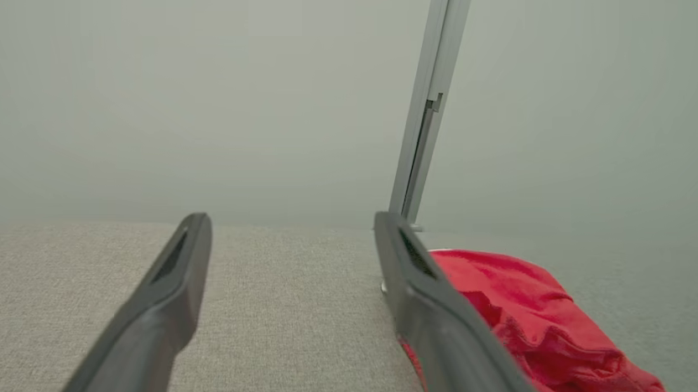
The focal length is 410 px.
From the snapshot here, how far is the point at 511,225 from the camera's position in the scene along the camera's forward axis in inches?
36.32

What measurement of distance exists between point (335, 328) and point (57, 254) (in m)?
0.277

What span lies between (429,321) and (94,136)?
0.716 meters

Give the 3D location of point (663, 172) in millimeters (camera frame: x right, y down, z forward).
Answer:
(651, -51, 920)

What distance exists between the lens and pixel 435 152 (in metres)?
0.809

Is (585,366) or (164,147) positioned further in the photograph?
(164,147)

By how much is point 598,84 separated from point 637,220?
0.346m

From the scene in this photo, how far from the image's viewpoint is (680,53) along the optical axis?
80.4 centimetres

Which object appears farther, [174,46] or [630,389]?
[174,46]

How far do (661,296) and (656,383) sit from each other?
21.2cm

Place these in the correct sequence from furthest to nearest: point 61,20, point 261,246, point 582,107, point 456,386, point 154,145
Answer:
point 582,107
point 154,145
point 61,20
point 261,246
point 456,386

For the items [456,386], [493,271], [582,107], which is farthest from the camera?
[582,107]

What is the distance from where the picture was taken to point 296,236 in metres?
0.469

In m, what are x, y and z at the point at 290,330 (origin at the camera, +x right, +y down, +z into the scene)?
(-0.045, 0.102, 0.317)

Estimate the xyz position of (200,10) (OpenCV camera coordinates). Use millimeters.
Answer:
(-228, -284, 594)

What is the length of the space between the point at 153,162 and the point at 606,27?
0.836 m

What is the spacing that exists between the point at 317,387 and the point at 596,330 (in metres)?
0.214

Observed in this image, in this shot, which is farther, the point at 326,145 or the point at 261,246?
the point at 326,145

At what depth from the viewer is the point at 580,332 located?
1.072 feet

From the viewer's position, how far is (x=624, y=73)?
80.6 cm

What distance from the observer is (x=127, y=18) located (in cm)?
57.1

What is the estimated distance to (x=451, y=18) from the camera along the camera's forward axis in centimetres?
70.6

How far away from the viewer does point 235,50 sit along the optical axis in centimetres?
63.2
